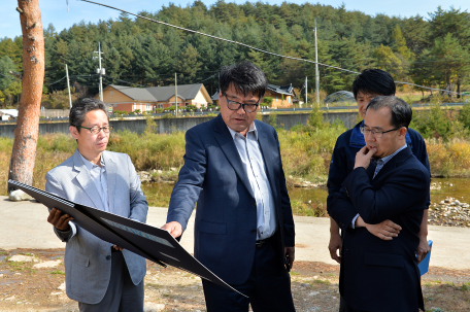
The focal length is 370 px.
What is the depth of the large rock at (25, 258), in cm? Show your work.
Endpoints: (8, 258), (38, 259)
Physical size: about 35.7 cm
Size in pixels = sqrt((38 - 8)^2 + (259 - 258)^2) = 30 px
Depth = focal length * physical size / size in pixels = 370 * 35.7 / 30 = 440.3 cm
